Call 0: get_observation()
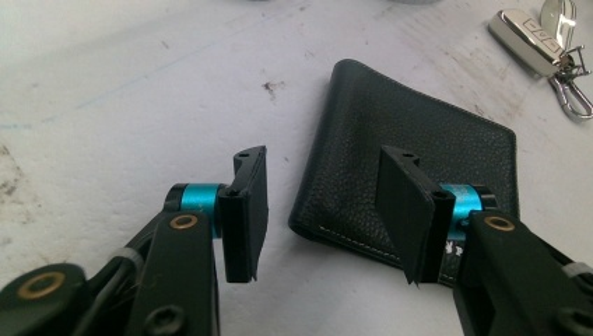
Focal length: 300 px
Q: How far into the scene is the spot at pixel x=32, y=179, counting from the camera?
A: 4.5 inches.
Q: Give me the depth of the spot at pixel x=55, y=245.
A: 4.2 inches.
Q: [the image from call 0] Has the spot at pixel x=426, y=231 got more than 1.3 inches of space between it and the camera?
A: Yep.
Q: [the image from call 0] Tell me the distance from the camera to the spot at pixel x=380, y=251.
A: 5.0 inches.
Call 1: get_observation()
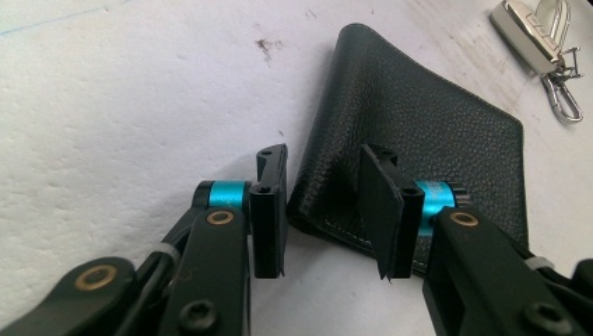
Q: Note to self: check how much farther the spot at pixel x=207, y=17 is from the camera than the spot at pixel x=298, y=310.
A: 1.1 inches.
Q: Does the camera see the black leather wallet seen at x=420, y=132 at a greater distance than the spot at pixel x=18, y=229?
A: Yep.
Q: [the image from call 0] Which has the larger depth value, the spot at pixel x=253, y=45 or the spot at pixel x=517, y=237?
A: The spot at pixel x=253, y=45.
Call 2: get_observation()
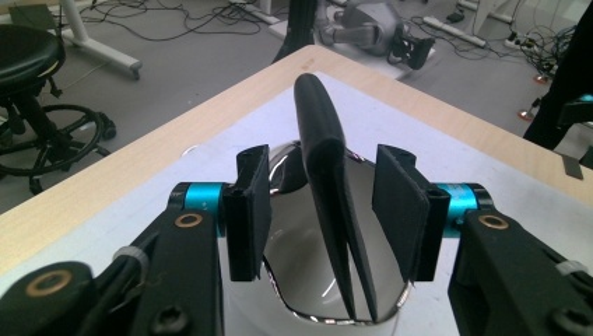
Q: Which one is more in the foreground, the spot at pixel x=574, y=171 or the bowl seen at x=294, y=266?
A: The bowl seen at x=294, y=266.
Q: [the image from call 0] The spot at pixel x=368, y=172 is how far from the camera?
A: 5.5 inches.
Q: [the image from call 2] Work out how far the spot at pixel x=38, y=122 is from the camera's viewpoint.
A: 36.2 inches.
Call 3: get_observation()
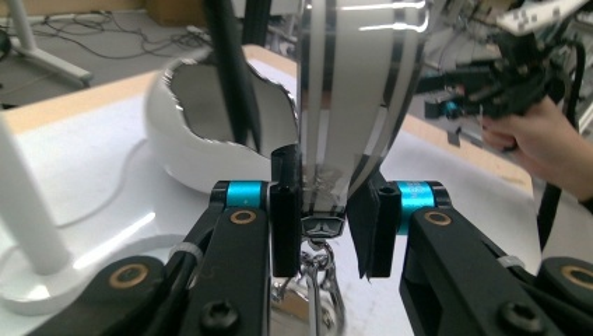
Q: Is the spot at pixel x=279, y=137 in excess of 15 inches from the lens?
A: Nope.
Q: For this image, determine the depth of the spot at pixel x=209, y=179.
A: 9.1 inches.
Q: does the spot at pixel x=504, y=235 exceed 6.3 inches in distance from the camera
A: Yep.
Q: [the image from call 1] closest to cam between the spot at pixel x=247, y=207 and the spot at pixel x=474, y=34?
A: The spot at pixel x=247, y=207.
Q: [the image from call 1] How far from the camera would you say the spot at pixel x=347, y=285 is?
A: 4.3 inches.
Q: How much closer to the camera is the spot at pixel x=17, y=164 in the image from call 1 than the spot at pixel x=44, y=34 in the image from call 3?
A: 66.3 inches.
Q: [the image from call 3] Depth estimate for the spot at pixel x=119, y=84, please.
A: 16.9 inches.
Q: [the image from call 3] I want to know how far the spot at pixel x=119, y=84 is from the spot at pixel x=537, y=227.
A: 23.9 inches.
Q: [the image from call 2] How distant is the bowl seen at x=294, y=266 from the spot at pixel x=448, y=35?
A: 100.0 inches.
